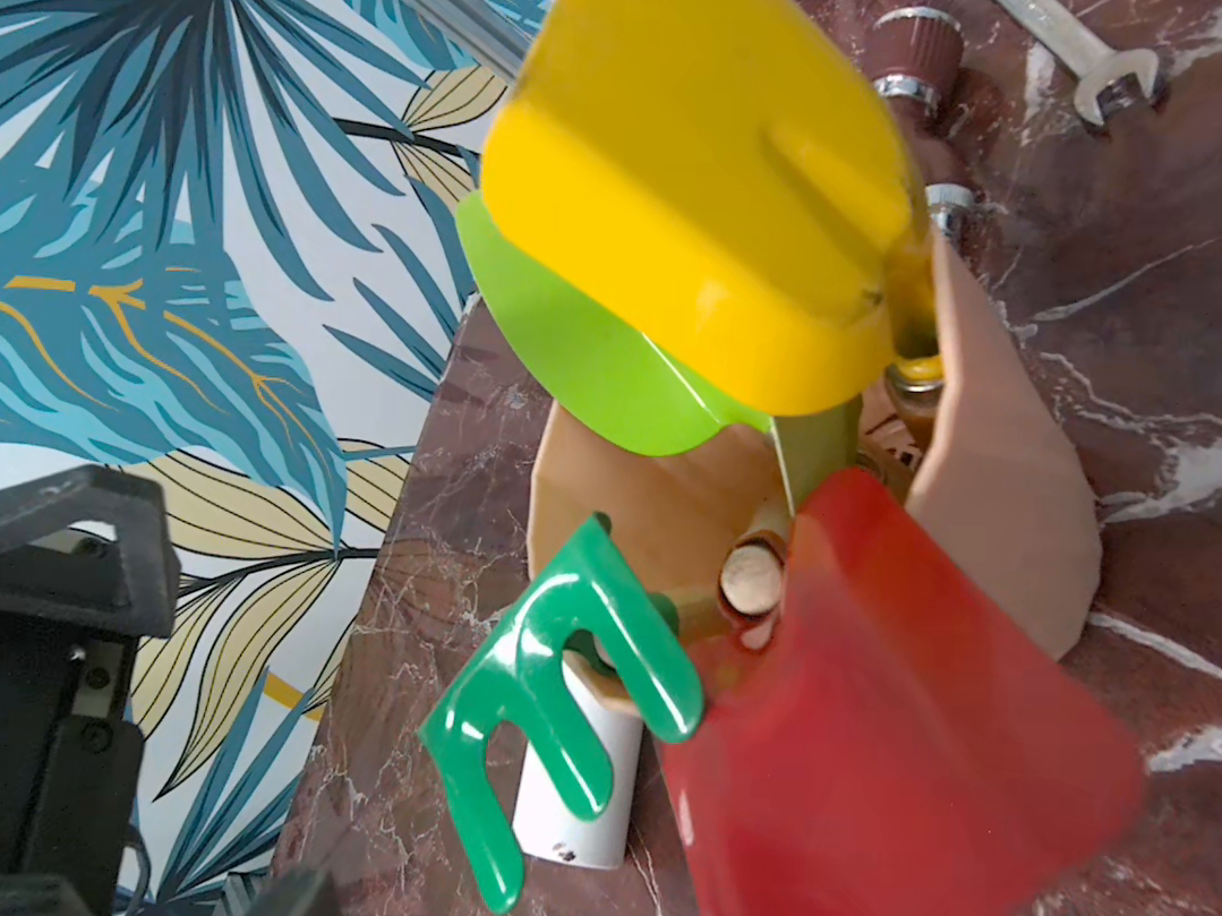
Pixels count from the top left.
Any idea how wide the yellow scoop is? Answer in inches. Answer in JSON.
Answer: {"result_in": 3.2}
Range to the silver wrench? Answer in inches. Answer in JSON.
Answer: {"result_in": 11.6}
